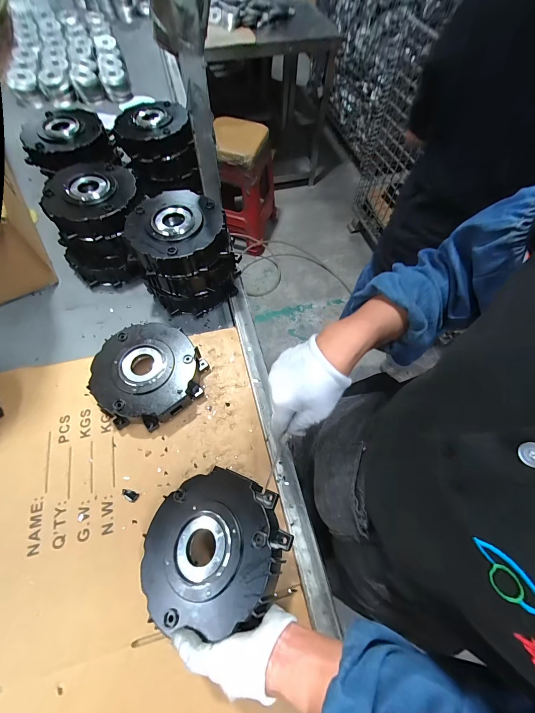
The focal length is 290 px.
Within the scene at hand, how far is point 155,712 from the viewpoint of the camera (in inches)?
13.45

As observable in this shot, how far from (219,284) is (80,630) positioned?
546mm

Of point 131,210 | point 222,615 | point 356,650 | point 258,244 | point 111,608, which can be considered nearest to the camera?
point 356,650

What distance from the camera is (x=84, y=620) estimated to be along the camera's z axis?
14.83 inches

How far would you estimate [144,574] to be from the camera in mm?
358

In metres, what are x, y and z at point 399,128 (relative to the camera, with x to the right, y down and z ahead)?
(0.695, -1.198, 1.536)

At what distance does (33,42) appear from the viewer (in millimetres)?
983

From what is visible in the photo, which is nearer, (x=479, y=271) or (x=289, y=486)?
(x=479, y=271)

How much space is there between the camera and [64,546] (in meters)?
0.410

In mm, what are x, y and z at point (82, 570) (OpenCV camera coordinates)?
(-253, 293, 400)

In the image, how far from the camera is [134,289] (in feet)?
2.064

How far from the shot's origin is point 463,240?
0.279m

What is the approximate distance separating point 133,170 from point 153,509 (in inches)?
30.42

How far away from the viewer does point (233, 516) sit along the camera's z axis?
0.357m

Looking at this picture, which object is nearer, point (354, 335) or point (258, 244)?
point (354, 335)

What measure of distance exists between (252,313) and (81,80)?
103.8 centimetres

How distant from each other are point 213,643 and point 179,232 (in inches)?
21.94

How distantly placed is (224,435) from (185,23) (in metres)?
0.642

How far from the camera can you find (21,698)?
13.50 inches

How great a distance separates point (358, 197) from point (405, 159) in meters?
0.351

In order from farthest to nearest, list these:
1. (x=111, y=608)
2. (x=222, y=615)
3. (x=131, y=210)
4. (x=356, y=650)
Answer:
(x=131, y=210)
(x=111, y=608)
(x=222, y=615)
(x=356, y=650)

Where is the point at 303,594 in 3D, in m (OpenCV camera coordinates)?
(0.049, 0.322, 0.396)

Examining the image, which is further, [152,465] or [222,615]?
[152,465]
